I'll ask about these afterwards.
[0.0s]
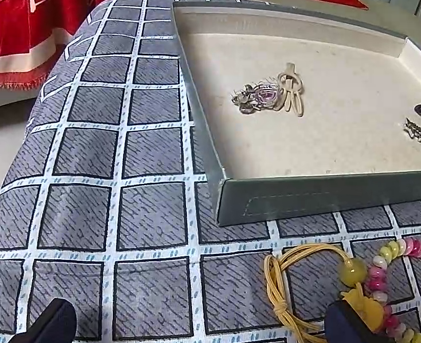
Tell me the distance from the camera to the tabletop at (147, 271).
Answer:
125 mm
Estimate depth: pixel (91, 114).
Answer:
182 mm
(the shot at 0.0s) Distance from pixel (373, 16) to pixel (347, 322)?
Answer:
912 mm
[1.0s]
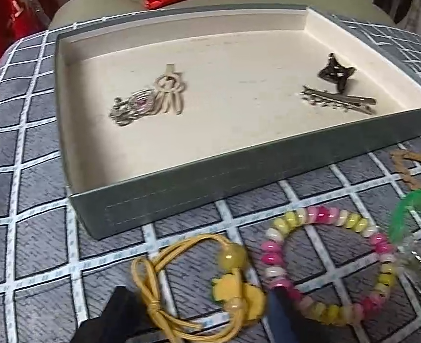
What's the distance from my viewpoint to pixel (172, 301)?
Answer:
118 mm
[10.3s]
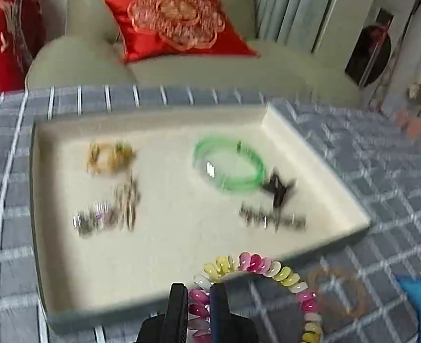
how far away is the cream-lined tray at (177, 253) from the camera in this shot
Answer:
223 mm
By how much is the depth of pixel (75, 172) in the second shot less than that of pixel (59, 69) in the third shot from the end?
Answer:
95 mm
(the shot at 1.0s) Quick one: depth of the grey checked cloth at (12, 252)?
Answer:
131 mm
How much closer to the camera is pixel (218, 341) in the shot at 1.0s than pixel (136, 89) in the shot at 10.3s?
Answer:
309 mm
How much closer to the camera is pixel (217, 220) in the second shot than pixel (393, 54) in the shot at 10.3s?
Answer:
1792 mm
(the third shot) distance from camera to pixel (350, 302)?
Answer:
222 mm
